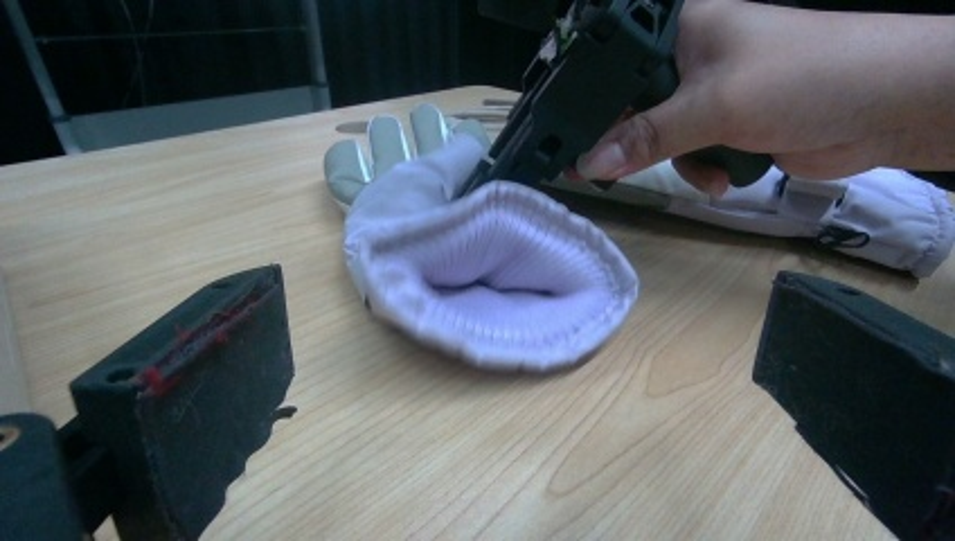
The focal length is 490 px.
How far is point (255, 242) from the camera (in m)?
0.280
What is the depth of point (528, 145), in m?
0.193
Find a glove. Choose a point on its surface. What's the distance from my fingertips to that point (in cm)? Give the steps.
Where the fingertips would meet: pixel (519, 303), depth ≈ 11.4 cm
Glove: pixel (485, 271), depth ≈ 20.8 cm
Ahead = object depth - fingertip depth = 20.8 - 11.4 = 9.4 cm
Right of the fingertips ≈ -0.6 cm
Down from the fingertips ≈ -0.7 cm
Distance = √(ahead² + right² + down²) = √(9.4² + (-0.6)² + (-0.7)²) = 9.4 cm
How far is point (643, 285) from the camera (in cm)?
24.7
